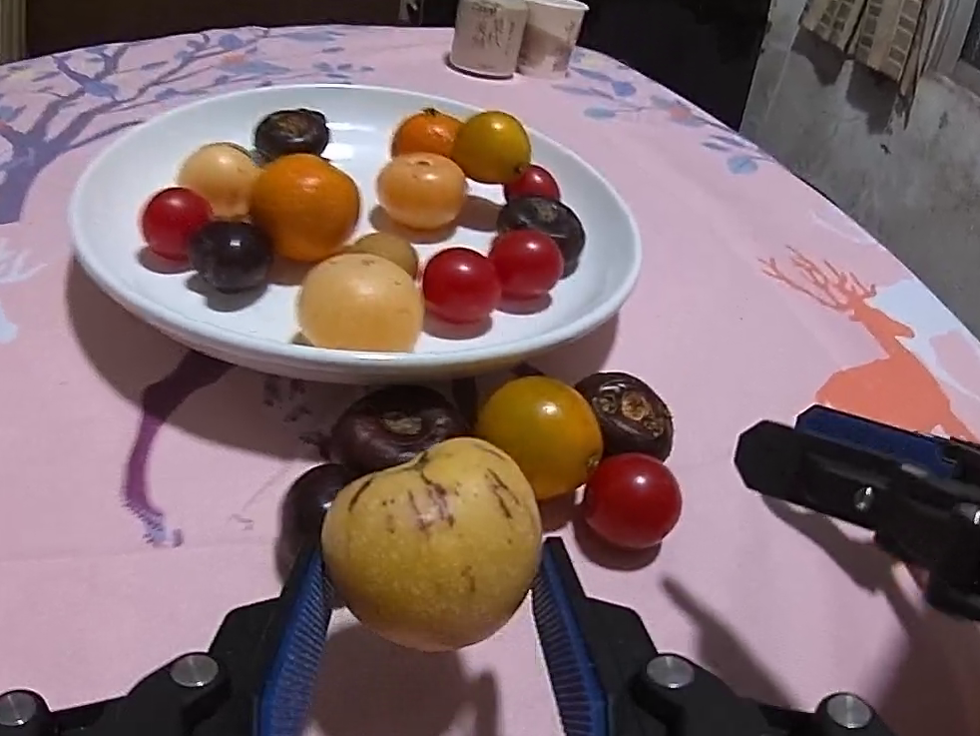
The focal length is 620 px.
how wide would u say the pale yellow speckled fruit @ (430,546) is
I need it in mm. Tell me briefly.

Something like 40mm.

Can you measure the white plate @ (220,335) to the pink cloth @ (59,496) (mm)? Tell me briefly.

Roughly 74mm.

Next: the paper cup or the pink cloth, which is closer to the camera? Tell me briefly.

It's the pink cloth.

